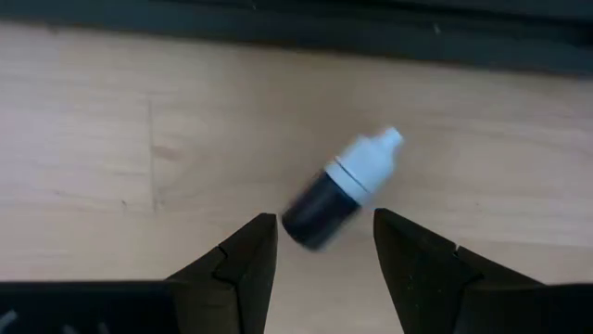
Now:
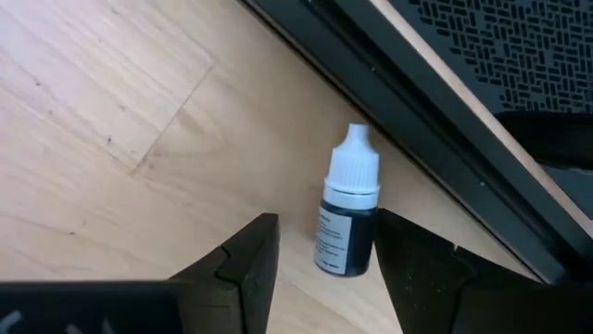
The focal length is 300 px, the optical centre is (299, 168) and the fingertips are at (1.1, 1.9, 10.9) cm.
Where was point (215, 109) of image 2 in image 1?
[183, 130]
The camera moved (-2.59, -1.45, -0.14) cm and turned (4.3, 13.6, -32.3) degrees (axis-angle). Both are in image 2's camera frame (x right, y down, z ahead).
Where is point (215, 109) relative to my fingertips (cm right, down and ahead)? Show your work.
In image 1: (183, 130)
Lens distortion: small
Without the rotation = (183, 130) rotated by (-4.3, -13.6, 32.3) degrees = (136, 66)
Disparity in x = 136 − 215 = -79 px
Pixels from centre = 136 − 299 = -163 px
Depth = (focal length × move right − pixels from centre × move ahead) / disparity = (300 × (-2.59) − (-163) × (-0.14)) / (-79) = (-777 − 22.82) / (-79) = -799.82 / (-79) = 10.1 cm
Right of the camera = (x − centre x) × depth / focal length = (215 − 299) × 10.1 / 300 = -2.8 cm
Down from the camera = (y − centre y) × depth / focal length = (109 − 168) × 10.1 / 300 = -2.0 cm
Offset = (right, down, depth) − fingertips = (-2.8, -2.0, 10.1) − (1.1, 1.9, 10.9) = (-3.9, -3.9, -0.8) cm
Between the fingers? no
